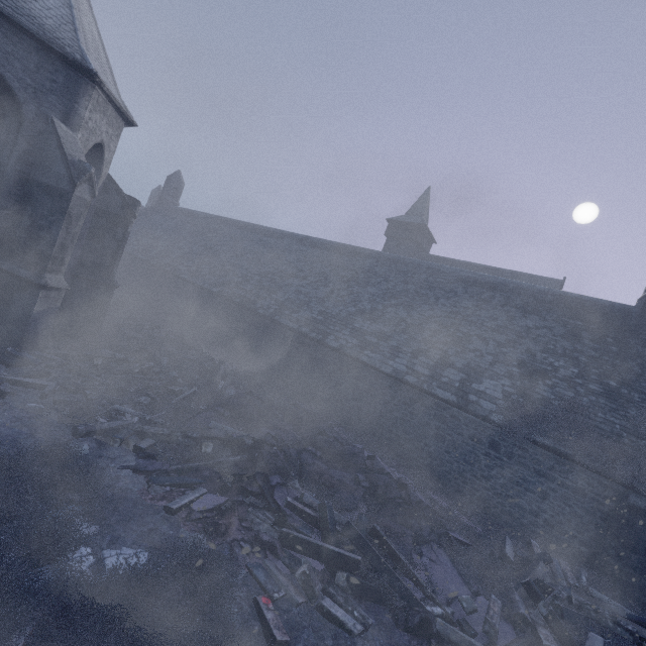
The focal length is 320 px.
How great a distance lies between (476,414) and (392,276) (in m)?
9.82

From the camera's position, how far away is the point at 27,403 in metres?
6.87

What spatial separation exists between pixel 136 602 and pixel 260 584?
179 cm

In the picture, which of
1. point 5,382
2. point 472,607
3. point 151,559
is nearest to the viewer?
point 151,559

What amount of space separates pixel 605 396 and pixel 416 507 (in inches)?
307

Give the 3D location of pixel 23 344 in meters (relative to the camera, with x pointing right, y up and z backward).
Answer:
(-7.37, -0.53, -7.95)

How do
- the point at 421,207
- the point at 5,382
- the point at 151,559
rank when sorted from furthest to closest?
the point at 421,207 > the point at 5,382 > the point at 151,559

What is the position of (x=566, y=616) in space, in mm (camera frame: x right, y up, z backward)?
(4431, -5330, -5871)

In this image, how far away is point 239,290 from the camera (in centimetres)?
1889

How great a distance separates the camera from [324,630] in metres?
4.47

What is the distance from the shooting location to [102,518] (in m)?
4.89

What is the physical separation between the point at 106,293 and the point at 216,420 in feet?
21.4

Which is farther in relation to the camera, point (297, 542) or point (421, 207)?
point (421, 207)

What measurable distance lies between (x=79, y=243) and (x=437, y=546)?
43.1 feet

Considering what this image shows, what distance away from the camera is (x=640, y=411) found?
32.5 feet

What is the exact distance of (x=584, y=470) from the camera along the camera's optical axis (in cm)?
899

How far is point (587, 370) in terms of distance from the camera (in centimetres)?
1137

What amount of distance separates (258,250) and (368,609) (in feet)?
71.7

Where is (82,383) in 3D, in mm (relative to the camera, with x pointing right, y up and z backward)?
(-6248, -1559, -8383)

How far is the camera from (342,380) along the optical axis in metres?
13.6

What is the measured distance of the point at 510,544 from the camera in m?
8.03

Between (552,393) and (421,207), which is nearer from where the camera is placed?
(552,393)
